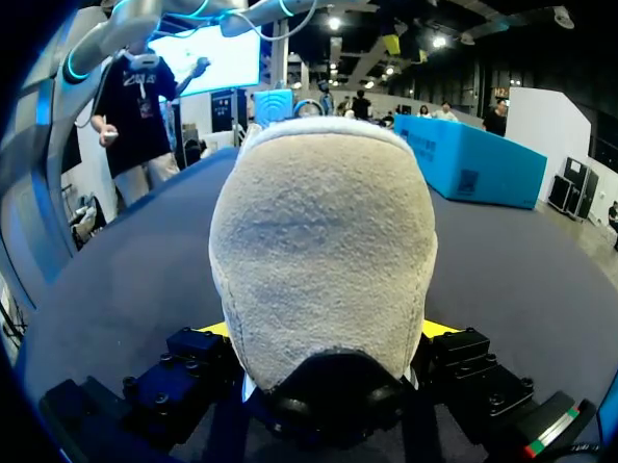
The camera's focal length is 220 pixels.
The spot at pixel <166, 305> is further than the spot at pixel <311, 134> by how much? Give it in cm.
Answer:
That's about 8.8 centimeters.
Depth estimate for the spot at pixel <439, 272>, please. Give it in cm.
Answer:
It's about 17.7 centimeters away.
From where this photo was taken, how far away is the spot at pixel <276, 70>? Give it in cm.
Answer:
That's 456.1 centimeters.
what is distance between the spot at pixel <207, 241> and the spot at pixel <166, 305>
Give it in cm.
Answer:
The distance is about 9.6 centimeters.
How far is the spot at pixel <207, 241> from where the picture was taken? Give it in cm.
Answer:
About 23.2 centimeters from the camera.
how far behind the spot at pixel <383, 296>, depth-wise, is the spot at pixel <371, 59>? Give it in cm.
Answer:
Roughly 490.8 centimeters.
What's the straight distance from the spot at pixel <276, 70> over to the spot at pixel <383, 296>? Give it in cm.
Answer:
That's roughly 625.6 centimeters.
